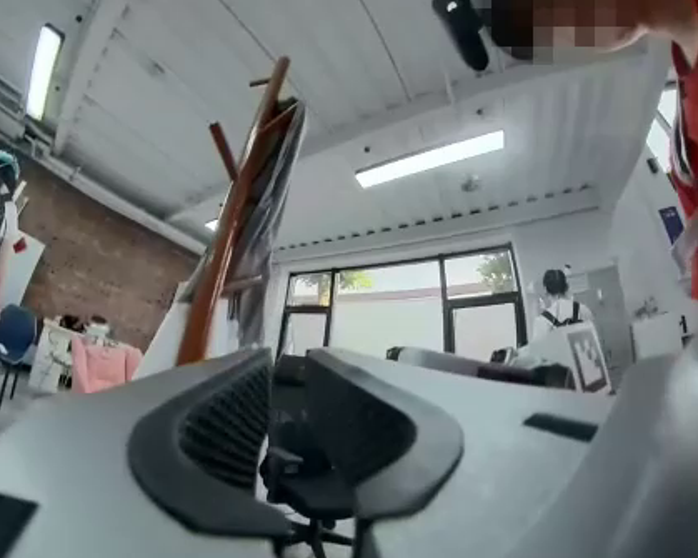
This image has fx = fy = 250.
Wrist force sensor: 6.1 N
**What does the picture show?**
A wide-angle view from a gripper in a bright workshop or office, with a tall wooden stand, windows, desks and people around the room.

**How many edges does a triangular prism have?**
A triangular prism has nine edges.

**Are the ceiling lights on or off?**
The ceiling lights are on.

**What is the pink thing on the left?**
A pink chair

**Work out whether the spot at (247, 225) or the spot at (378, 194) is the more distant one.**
The spot at (378, 194).

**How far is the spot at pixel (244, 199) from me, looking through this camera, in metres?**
0.34 metres.

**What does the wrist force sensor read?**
6.1 N

